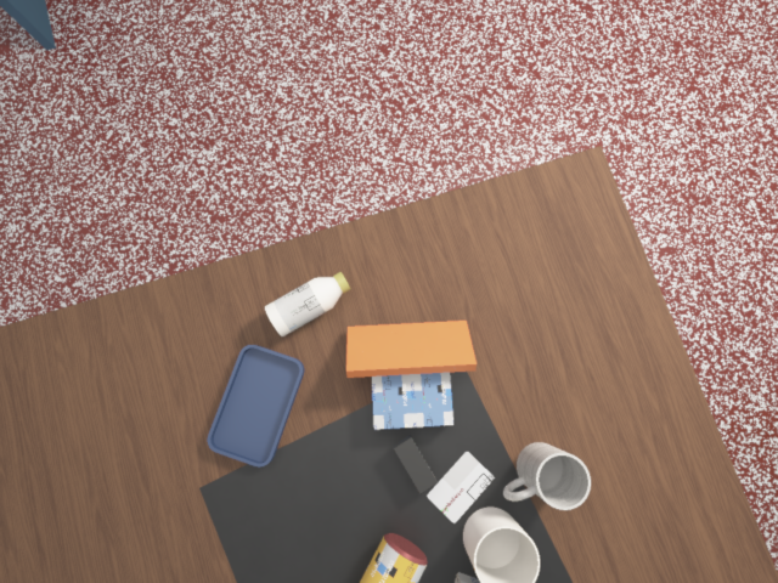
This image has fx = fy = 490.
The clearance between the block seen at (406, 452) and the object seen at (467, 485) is 6mm.
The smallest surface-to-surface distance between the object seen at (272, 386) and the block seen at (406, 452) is 157mm.
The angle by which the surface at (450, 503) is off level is 0°.
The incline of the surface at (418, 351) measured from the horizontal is 40°.
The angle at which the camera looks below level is 80°.
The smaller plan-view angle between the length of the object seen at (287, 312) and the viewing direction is 58°.
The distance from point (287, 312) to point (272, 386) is 117mm.
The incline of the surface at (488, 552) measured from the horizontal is 0°.
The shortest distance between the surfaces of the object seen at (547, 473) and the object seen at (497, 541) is 25mm.
